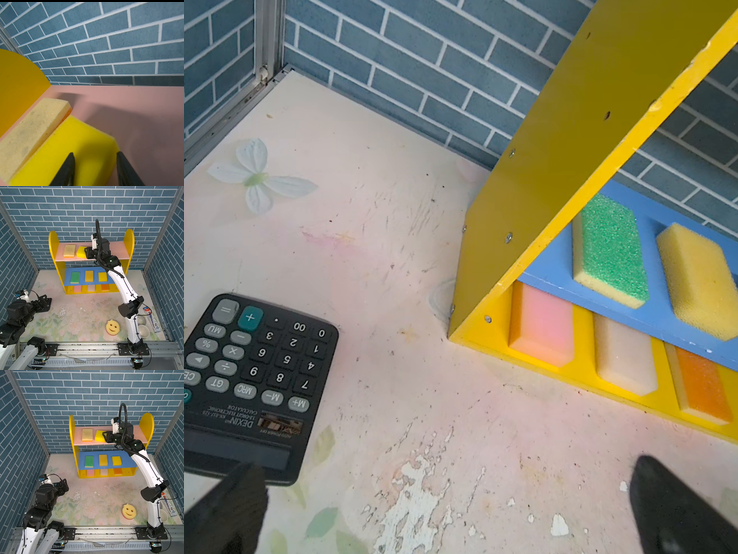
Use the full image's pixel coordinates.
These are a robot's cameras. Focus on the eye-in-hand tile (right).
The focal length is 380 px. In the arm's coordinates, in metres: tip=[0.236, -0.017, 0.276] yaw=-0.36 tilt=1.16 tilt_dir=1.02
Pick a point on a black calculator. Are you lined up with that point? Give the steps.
Black calculator: pixel (245, 384)
Going straight down, the gripper lands at: (297, 541)
Offset right in the picture ≈ -0.064 m
Offset up in the picture ≈ 0.098 m
Picture right, in the arm's axes = (cos(yaw), sin(yaw)) = (cos(-0.36), sin(-0.36)) = (0.936, -0.352)
Picture up, in the arm's axes = (-sin(yaw), cos(yaw)) = (0.352, 0.936)
Move = offset right × picture right + offset up × picture up = -0.064 × (0.936, -0.352) + 0.098 × (0.352, 0.936) = (-0.025, 0.114) m
New position = tip + move = (0.236, -0.017) + (-0.025, 0.114) = (0.211, 0.097) m
Length of the move = √((-0.025)² + 0.114²) = 0.117 m
Lined up (within 0.02 m)? 0.117 ≥ 0.02, so no
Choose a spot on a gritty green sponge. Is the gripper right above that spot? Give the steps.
Gritty green sponge: pixel (610, 249)
Going straight down, the gripper lands at: (297, 541)
Offset right in the picture ≈ 0.225 m
Offset up in the picture ≈ 0.209 m
Picture right, in the arm's axes = (cos(yaw), sin(yaw)) = (cos(-0.36), sin(-0.36)) = (0.936, -0.352)
Picture up, in the arm's axes = (-sin(yaw), cos(yaw)) = (0.352, 0.936)
Move = offset right × picture right + offset up × picture up = 0.225 × (0.936, -0.352) + 0.209 × (0.352, 0.936) = (0.284, 0.116) m
New position = tip + move = (0.236, -0.017) + (0.284, 0.116) = (0.520, 0.099) m
Length of the move = √(0.284² + 0.116²) = 0.307 m
Lined up (within 0.02 m)? 0.307 ≥ 0.02, so no
